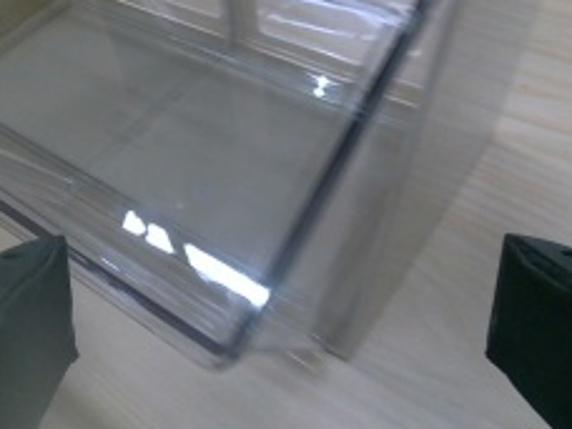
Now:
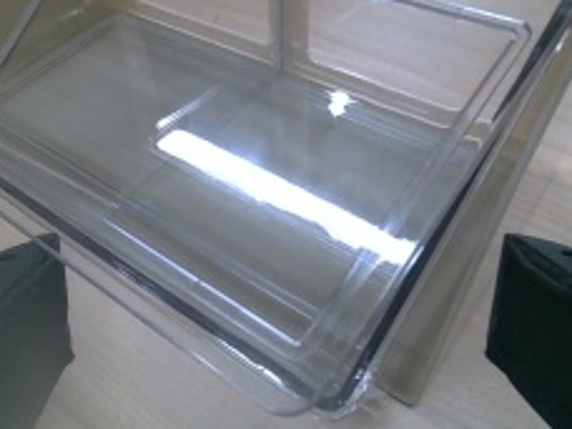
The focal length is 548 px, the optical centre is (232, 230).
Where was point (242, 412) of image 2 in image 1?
[188, 371]
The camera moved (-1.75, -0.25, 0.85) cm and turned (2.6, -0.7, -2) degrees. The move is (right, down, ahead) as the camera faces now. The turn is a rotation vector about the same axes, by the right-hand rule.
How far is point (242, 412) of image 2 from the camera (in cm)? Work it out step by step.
Match in image 1: (188, 371)
Lens distortion: small
Corrected for the turn = (188, 371) rotated by (-2.6, 0.7, 2) degrees = (189, 396)
Shift in x = 189 - 242 = -53 px
Pixels from centre = 189 - 232 = -43 px
Depth = (focal length * move right - pixels from centre * move ahead) / shift = (548 * (-1.75) - (-43) * 0.85) / (-53) = (-959 - (-36.55)) / (-53) = -922.45 / (-53) = 17.4 cm
